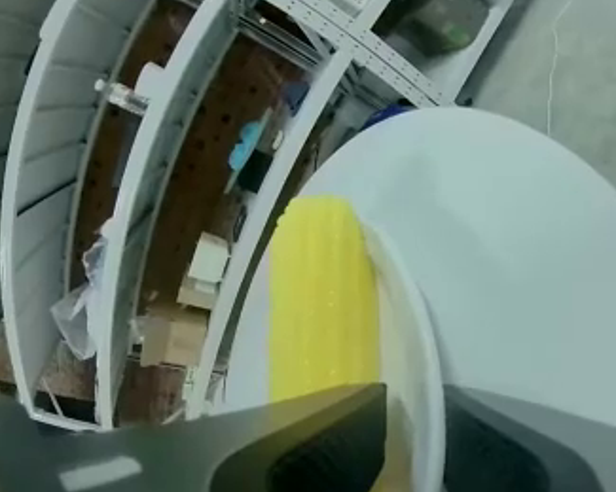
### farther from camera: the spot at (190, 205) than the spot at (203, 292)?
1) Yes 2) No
1

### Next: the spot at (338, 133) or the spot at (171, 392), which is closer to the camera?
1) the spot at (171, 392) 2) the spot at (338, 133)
2

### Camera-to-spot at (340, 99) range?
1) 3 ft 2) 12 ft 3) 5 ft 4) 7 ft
3

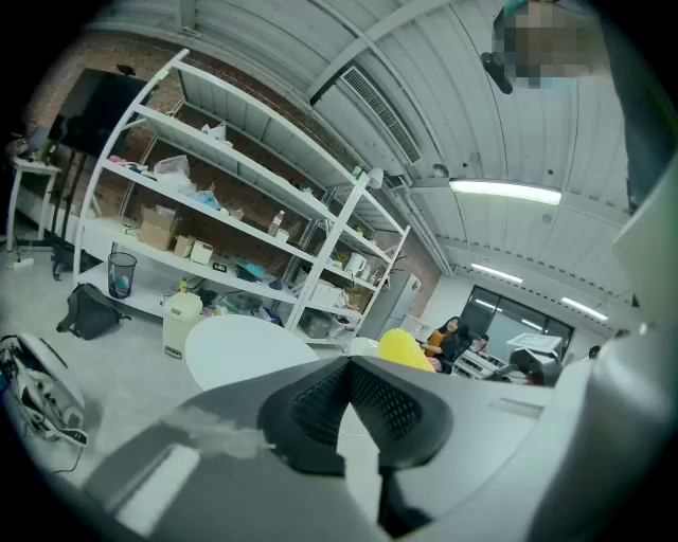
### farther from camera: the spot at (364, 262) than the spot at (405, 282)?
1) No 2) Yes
1

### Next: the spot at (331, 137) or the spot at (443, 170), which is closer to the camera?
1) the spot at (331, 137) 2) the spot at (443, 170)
2

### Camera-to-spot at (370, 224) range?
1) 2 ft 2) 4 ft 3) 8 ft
3

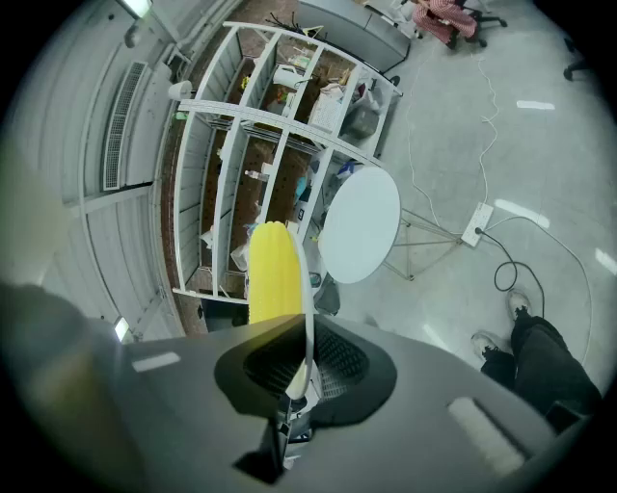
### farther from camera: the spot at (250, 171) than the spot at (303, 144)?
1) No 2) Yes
1

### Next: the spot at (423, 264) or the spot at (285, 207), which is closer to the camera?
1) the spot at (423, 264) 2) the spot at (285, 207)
1

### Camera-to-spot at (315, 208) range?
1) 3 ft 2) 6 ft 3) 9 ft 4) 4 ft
2

